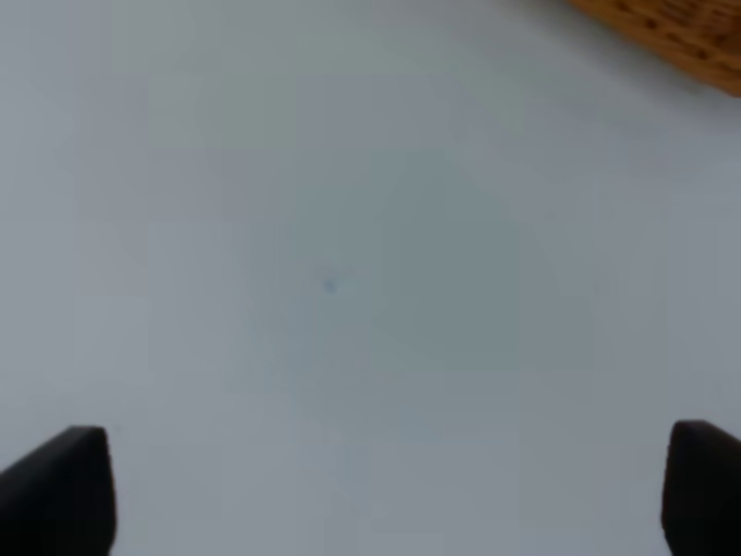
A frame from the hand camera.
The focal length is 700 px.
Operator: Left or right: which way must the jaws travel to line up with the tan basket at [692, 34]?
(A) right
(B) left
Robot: A
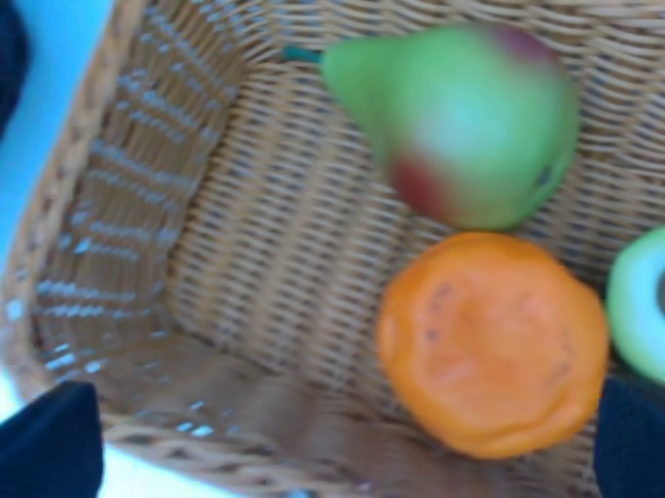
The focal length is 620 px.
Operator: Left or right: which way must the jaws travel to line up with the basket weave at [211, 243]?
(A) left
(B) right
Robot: A
